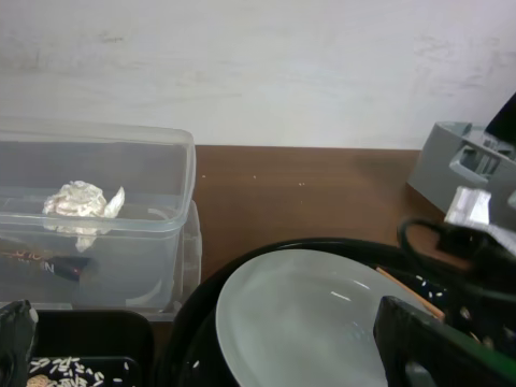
Question: Does reaching the plate at (301, 296) mean moving the hand left or right?
Answer: right

Question: How far forward until the jaws are level with the plate at (301, 296) (cm)? Leave out the unit.
Answer: 18.0

